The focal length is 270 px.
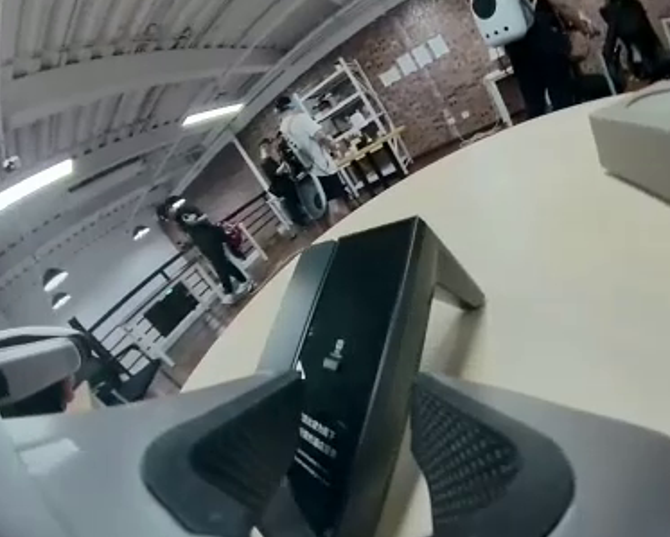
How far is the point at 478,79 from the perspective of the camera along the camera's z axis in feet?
10.08

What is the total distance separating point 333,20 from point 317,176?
269.6cm

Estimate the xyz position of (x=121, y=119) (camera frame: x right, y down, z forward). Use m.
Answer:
(-3.002, -1.955, 2.898)

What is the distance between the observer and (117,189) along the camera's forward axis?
433.4 centimetres

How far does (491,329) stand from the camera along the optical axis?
17.4cm

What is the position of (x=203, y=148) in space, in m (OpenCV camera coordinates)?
(-2.875, -2.529, 5.234)

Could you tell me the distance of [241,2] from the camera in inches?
84.71

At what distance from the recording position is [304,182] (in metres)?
2.44

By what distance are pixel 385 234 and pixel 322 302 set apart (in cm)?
5.7

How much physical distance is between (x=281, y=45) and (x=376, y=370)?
5.22 metres

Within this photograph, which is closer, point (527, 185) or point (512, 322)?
point (512, 322)

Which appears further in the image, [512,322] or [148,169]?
[148,169]

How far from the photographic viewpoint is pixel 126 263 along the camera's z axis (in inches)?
183.91

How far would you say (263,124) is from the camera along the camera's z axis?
4.87 m

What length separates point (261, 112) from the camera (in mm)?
4703

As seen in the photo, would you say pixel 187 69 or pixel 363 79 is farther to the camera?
pixel 363 79

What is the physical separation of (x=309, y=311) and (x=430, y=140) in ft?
15.01

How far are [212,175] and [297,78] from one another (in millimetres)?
2738

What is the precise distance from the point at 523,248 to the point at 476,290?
0.249 ft

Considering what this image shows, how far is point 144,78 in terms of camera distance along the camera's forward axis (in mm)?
2050

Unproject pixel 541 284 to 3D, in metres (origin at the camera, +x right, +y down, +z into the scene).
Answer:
(0.153, 0.015, 0.171)

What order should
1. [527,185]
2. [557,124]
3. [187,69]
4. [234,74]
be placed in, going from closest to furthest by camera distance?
[527,185] → [557,124] → [187,69] → [234,74]

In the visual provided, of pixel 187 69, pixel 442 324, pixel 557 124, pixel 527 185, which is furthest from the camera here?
pixel 187 69
